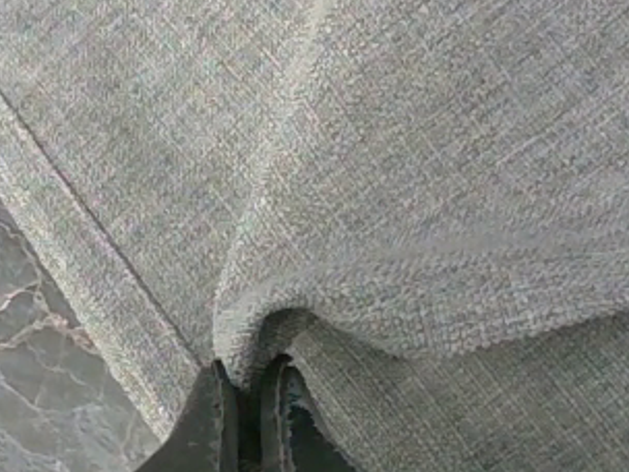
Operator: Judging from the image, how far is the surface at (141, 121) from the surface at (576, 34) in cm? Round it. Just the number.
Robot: 8
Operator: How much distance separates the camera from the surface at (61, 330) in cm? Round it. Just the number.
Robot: 19
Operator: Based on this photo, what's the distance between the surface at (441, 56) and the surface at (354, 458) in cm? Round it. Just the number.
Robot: 7
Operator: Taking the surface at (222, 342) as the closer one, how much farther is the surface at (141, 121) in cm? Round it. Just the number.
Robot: 3
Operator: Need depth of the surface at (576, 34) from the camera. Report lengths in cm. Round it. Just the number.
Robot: 15
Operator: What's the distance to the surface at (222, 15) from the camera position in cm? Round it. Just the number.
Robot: 18
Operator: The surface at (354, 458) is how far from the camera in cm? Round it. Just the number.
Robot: 16
